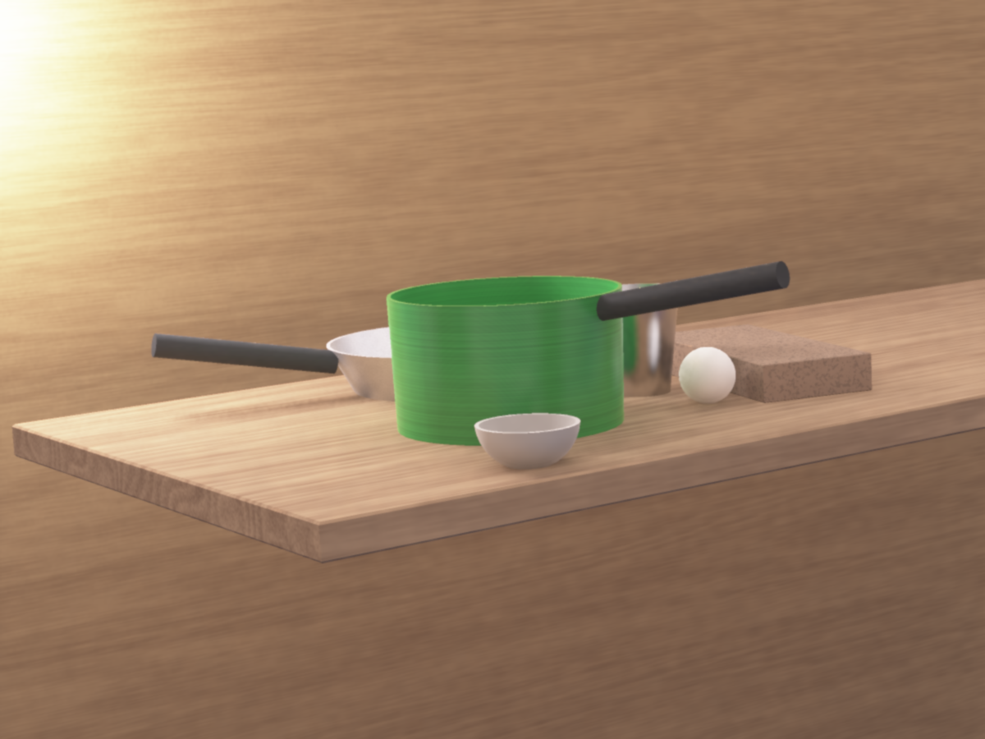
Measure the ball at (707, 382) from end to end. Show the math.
True size ≈ 4.9 cm
Opposite edges: (707, 347), (707, 403)
Apparent size = 403 - 347 = 56 px
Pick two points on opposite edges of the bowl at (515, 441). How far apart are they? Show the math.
True size ≈ 7.1 cm
Opposite edges: (480, 441), (574, 441)
Apparent size = 574 - 480 = 94 px
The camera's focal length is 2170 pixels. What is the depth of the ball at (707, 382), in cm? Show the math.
Distance from the camera = focal length · true size / apparent size = 2170 · 4.9 / 56 = 189.9 cm
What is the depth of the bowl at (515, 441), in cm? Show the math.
Distance from the camera = focal length · true size / apparent size = 2170 · 7.1 / 94 = 163.9 cm
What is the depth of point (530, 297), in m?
1.938
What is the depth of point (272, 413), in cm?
197.1
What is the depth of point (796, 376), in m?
1.906
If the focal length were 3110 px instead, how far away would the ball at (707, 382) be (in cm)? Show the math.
Distance from the camera = focal length · true size / apparent size = 3110 · 4.9 / 56 = 272.1 cm
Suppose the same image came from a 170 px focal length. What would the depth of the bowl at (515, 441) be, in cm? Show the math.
Distance from the camera = focal length · true size / apparent size = 170 · 7.1 / 94 = 12.8 cm
